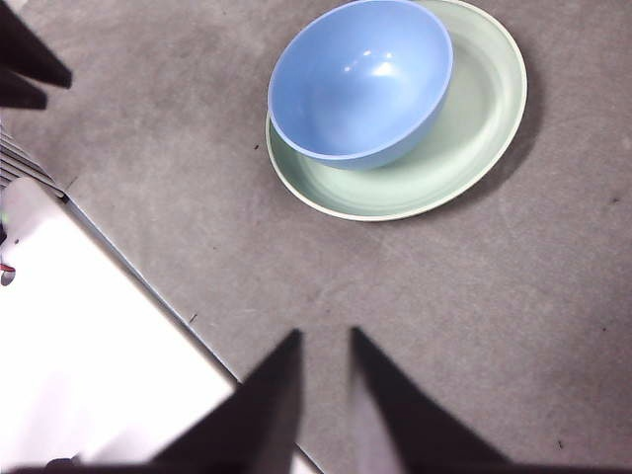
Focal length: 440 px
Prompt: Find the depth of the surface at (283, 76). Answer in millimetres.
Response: 346 millimetres.

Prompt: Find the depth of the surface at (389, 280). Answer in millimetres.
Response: 316 millimetres.

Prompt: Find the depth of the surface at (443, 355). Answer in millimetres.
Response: 287 millimetres.

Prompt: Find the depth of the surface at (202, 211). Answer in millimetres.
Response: 390 millimetres.

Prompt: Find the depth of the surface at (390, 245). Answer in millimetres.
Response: 325 millimetres.

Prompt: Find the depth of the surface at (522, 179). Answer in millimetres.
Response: 310 millimetres.

